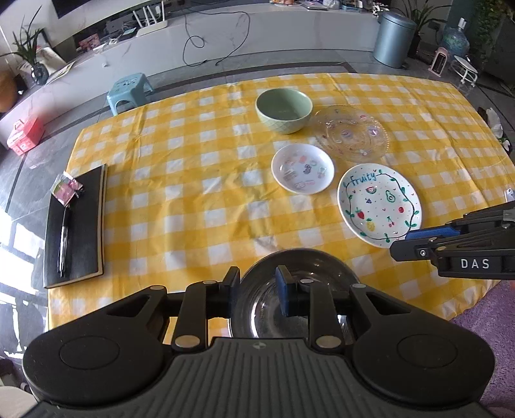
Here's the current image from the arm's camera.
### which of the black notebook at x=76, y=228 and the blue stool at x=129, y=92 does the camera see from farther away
blue stool

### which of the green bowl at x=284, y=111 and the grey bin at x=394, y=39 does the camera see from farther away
grey bin

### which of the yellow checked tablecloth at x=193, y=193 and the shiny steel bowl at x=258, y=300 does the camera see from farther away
yellow checked tablecloth

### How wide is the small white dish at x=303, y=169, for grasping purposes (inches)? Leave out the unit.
3.9

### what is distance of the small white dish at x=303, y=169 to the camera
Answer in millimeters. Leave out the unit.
373

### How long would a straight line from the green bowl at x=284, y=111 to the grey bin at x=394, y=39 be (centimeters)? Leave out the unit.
144.1

